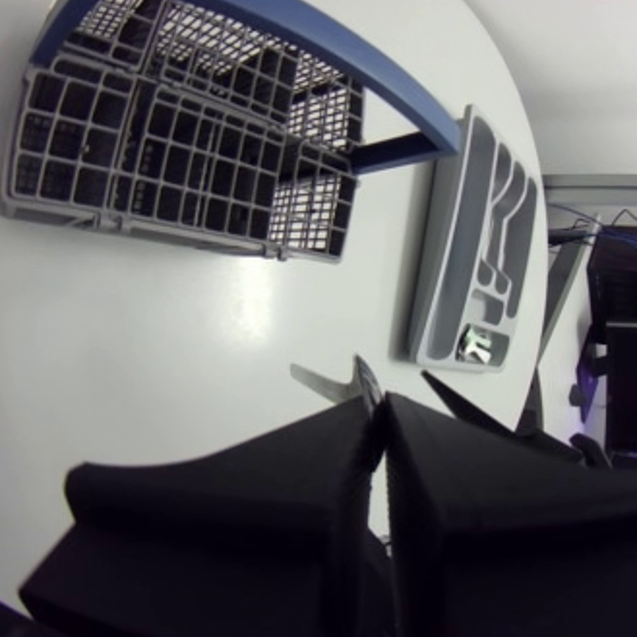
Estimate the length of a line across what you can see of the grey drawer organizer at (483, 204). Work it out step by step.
True size ≈ 35.9 cm
Edges: (457, 368), (495, 131)
Size in the image = sqrt((495 - 457)^2 + (368 - 131)^2) = 240 px
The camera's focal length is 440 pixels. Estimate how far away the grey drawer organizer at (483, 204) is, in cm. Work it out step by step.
Depth = focal length * true size / size in the image = 440 * 35.9 / 240 = 65.8 cm
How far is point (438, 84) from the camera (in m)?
0.593
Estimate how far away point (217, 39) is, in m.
0.207
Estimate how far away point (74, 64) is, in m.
0.148
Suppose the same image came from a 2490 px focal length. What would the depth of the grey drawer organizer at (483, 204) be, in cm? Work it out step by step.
Depth = focal length * true size / size in the image = 2490 * 35.9 / 240 = 372.5 cm
